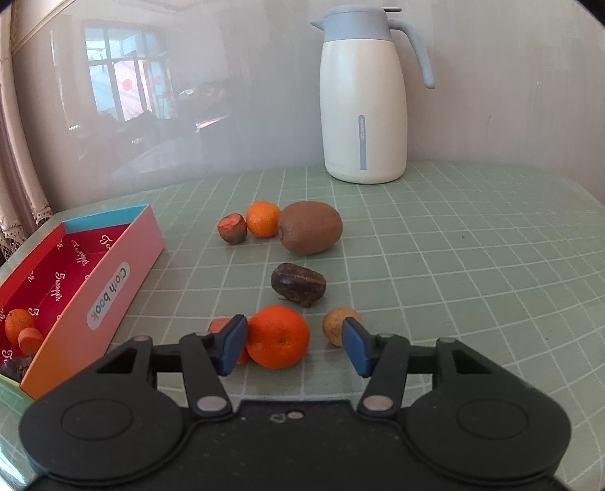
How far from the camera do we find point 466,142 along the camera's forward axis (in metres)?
0.441

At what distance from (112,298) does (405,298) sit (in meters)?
0.246

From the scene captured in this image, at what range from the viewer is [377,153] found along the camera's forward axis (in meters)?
0.358

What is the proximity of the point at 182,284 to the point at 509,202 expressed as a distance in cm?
43.2

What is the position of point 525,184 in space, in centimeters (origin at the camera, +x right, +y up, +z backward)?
(40.3, 12.7, -36.0)

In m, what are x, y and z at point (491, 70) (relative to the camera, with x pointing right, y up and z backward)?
(0.374, 0.355, -0.349)

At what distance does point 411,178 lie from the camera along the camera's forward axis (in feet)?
1.301

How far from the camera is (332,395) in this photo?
0.153m

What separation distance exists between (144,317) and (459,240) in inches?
12.49

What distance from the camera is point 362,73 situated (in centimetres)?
30.4

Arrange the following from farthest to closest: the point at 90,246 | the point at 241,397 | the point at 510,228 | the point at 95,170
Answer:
the point at 95,170 > the point at 90,246 > the point at 510,228 > the point at 241,397

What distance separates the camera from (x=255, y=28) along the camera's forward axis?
1.181 ft

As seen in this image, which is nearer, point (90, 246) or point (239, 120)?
point (90, 246)

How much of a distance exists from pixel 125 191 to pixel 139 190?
42 millimetres

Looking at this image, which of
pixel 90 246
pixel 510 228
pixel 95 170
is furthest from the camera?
pixel 95 170

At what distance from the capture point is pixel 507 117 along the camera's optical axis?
395 millimetres

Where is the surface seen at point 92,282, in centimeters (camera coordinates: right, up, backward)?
(-16.2, -2.1, -18.1)

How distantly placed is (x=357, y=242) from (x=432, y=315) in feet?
0.367

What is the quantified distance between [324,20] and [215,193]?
31.4 cm

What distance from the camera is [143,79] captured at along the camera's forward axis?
0.408 metres

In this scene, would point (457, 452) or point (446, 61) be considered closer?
point (457, 452)

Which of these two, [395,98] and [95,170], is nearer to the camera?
[395,98]

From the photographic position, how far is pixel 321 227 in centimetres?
24.7
